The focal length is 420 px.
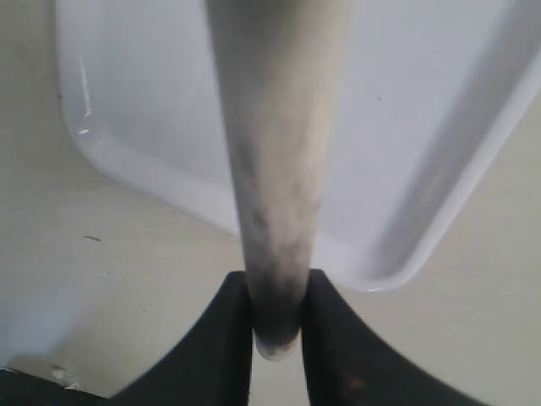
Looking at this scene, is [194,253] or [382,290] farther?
[194,253]

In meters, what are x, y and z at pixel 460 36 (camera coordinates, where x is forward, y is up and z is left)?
(0.141, 0.050, -0.064)

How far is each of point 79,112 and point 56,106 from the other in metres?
0.03

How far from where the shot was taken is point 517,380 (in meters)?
0.20

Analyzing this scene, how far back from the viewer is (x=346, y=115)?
17.2 centimetres

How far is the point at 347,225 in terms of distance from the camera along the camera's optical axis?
7.84 inches

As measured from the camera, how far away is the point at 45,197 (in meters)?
0.29

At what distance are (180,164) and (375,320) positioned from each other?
0.433 feet

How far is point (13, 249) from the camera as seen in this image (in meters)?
0.35

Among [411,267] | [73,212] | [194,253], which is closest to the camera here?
[411,267]

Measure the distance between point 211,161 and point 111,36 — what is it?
0.250 ft

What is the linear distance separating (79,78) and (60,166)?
7.9 cm

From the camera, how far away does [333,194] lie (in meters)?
0.19

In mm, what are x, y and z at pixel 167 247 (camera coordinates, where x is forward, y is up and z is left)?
(266, -38, 65)

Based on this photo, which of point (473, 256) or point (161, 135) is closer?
point (473, 256)

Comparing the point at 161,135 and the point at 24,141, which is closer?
the point at 161,135

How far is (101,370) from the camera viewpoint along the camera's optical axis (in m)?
0.41

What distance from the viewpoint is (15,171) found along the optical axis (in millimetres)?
292

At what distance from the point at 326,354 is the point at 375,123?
4.41 inches

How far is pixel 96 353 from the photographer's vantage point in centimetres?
39.7

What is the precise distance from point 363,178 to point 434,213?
32 millimetres

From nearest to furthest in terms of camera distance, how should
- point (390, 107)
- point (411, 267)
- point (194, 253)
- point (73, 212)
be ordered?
point (390, 107) → point (411, 267) → point (194, 253) → point (73, 212)

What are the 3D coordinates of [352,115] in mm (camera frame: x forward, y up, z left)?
(170, 29, -34)
